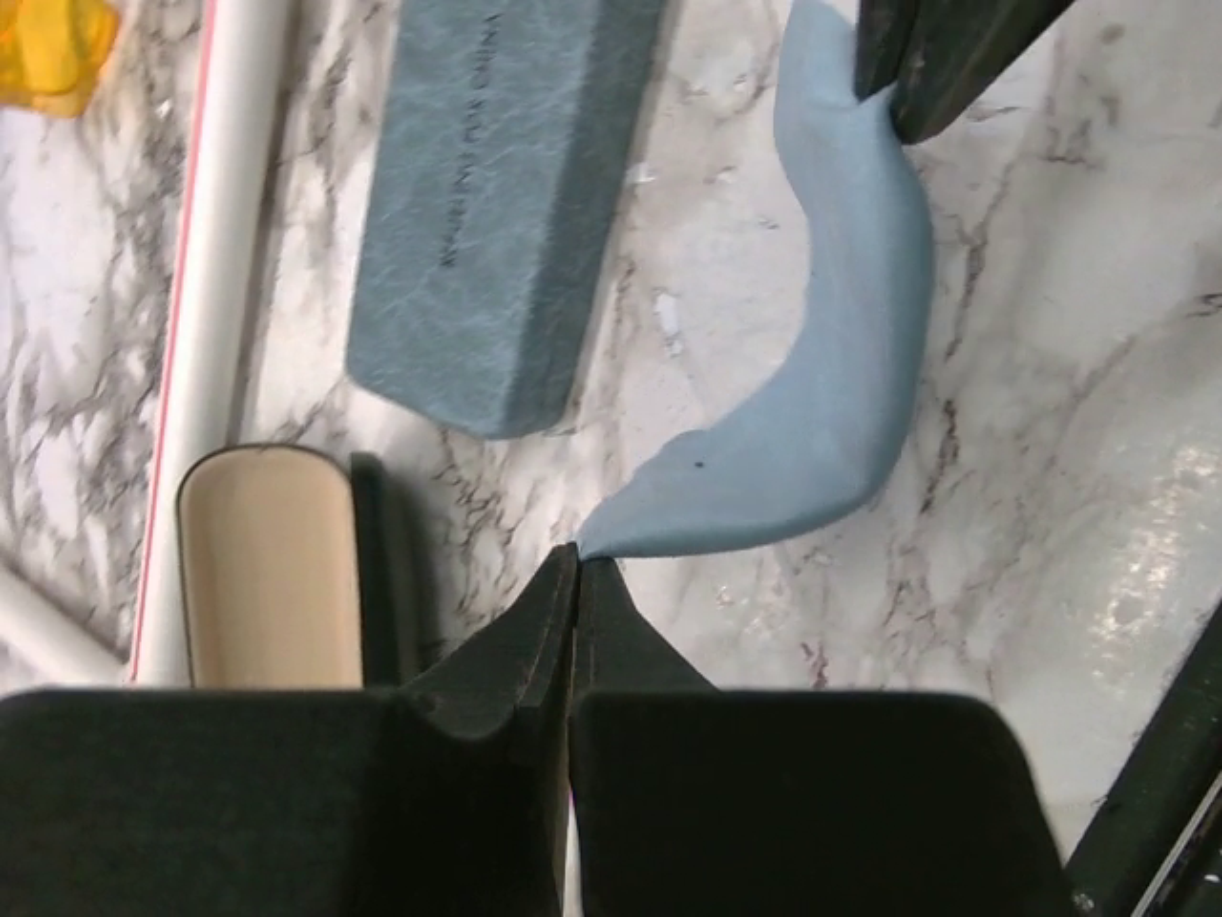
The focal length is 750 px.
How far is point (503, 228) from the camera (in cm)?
20.3
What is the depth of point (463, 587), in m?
0.272
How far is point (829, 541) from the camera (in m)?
0.210
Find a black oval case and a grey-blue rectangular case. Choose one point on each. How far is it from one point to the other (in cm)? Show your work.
Black oval case: at (268, 564), depth ≈ 28.2 cm
Grey-blue rectangular case: at (497, 191), depth ≈ 20.3 cm
Offset across the image ≈ 14.9 cm
Depth offset = 28.2 - 20.3 = 7.9 cm
Straight-line distance = √(offset across the image² + depth offset²) = √(14.9² + 7.9²) = 16.9 cm
